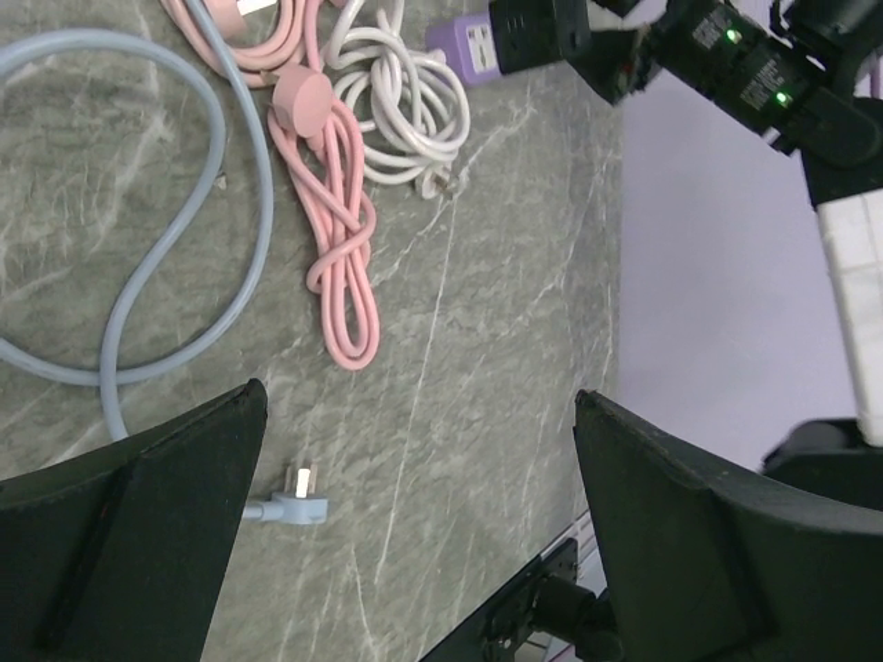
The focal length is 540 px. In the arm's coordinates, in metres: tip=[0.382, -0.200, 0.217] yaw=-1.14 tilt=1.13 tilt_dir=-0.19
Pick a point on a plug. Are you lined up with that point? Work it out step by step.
Plug: at (295, 506)
Spot straight below the gripper: (122, 352)
Error right in the image: about 0.086 m
Error up in the image: about -0.099 m
Image right, in the arm's axes = (cos(yaw), sin(yaw)) = (cos(-1.14), sin(-1.14)) = (0.418, -0.909)
Image up, in the arm's axes = (-sin(yaw), cos(yaw)) = (0.909, 0.418)
Move = error right * image right + error up * image up = 0.086 * (0.418, -0.909) + (-0.099) * (0.909, 0.418) = (-0.054, -0.120) m
Goal = tip + move = (0.382, -0.200) + (-0.054, -0.120) = (0.328, -0.320) m
Length of the move = sqrt((-0.054)^2 + (-0.120)^2) = 0.132 m
Lined up (within 0.02 m)? 0.132 >= 0.02, so no
